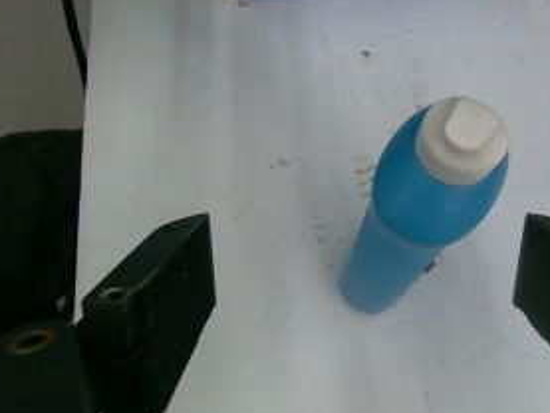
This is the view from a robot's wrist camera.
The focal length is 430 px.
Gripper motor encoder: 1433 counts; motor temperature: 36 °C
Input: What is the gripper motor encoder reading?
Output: The gripper motor encoder reads 1433 counts.
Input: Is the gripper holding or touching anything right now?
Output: No, nothing.
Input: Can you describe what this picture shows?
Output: A bottle with a white cap stands on a scuffed white surface, with dark gripper fingers at the left and right edges.
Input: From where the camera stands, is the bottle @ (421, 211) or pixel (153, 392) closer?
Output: pixel (153, 392)
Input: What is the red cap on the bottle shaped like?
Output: The cap is white, not red.
